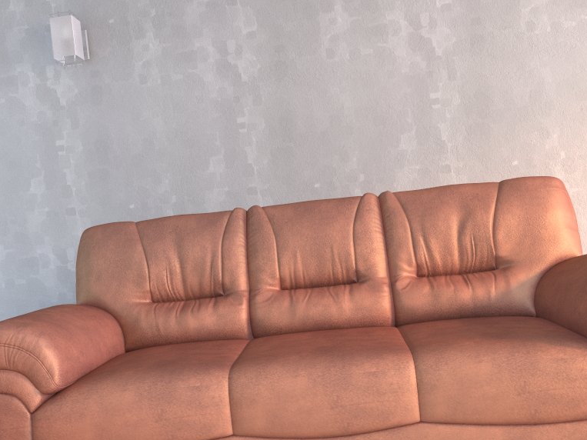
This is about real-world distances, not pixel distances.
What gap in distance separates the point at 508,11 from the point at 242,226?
195 cm

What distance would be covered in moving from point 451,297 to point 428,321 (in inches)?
4.9

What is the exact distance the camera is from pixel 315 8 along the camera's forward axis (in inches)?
148

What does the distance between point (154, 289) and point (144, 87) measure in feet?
4.93

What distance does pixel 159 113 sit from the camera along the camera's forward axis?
150 inches

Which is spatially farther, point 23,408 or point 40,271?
point 40,271

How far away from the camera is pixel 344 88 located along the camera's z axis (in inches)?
148

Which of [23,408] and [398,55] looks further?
[398,55]

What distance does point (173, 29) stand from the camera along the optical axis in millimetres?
3815

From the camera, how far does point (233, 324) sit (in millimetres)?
2627

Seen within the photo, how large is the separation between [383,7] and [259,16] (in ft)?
2.20

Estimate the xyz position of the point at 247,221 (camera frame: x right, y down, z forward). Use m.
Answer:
(-0.19, 0.01, 2.87)

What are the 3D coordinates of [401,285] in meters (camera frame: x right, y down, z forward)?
(0.41, 0.25, 2.64)

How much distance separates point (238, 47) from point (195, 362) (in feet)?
7.03

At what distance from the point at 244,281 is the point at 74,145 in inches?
65.8

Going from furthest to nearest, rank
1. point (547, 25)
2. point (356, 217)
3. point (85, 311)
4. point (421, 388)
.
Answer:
1. point (547, 25)
2. point (356, 217)
3. point (85, 311)
4. point (421, 388)

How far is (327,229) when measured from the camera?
2.75 metres

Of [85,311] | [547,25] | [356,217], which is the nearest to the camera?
[85,311]

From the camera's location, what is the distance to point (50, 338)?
6.97ft

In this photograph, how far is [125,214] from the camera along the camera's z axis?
151 inches

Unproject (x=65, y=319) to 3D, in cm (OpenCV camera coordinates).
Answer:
(-81, 35, 238)

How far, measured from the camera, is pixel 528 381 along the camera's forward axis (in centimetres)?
196
